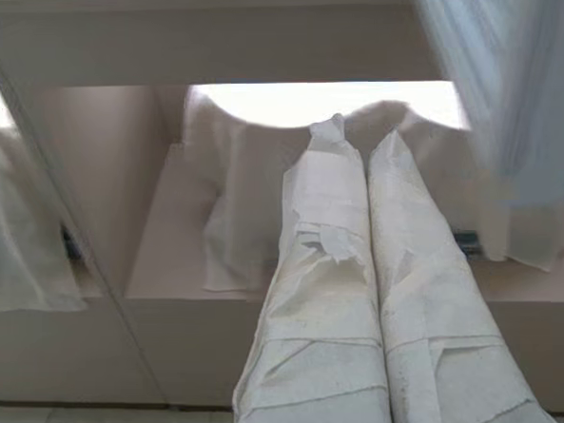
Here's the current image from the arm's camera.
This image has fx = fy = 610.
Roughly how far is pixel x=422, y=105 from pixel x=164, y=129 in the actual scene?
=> 51.1 centimetres.
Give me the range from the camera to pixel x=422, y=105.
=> 78.7 centimetres.
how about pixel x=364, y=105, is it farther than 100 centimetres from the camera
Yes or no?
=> No.
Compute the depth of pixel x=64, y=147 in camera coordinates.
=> 74.5 centimetres.
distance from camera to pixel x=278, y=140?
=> 81.3 centimetres.
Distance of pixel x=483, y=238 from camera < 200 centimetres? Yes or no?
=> Yes.
